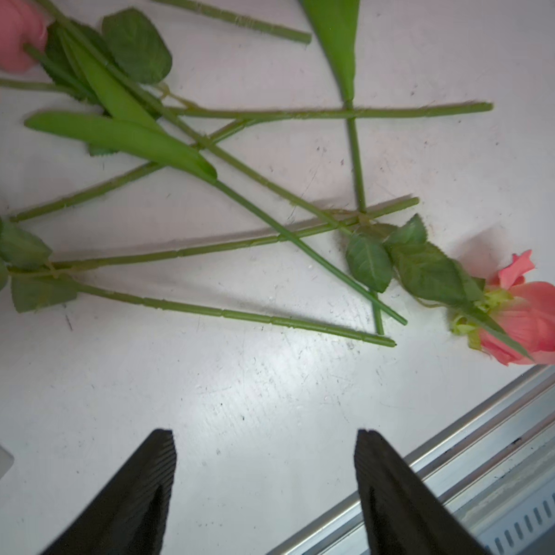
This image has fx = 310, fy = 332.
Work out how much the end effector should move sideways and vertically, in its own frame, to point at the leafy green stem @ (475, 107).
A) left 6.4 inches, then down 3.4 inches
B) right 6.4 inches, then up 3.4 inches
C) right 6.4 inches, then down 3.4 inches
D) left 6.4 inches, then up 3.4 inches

B

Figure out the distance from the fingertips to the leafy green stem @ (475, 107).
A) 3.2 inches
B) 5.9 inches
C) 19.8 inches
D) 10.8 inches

D

